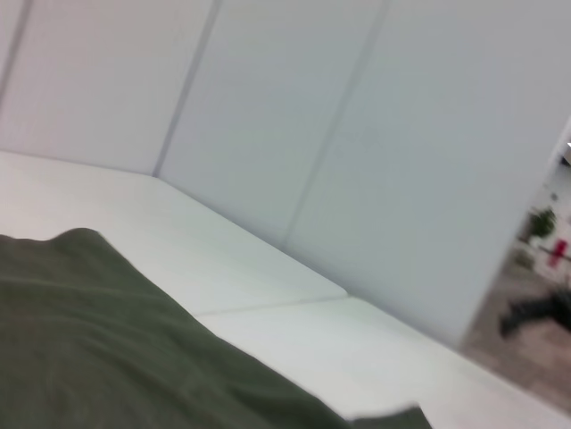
Given point (x=567, y=364) and point (x=399, y=196), return the one closer to the camera. -> Point (x=399, y=196) is closer to the camera.
Given point (x=523, y=275) and point (x=78, y=345), return the one closer to the camera. -> Point (x=78, y=345) is closer to the camera.
Given point (x=422, y=153) and point (x=156, y=17), return the one closer to the camera. -> Point (x=422, y=153) is closer to the camera.
Need depth of point (x=164, y=211) from the camera. Measure in inches. -> Looks like 41.5 in.
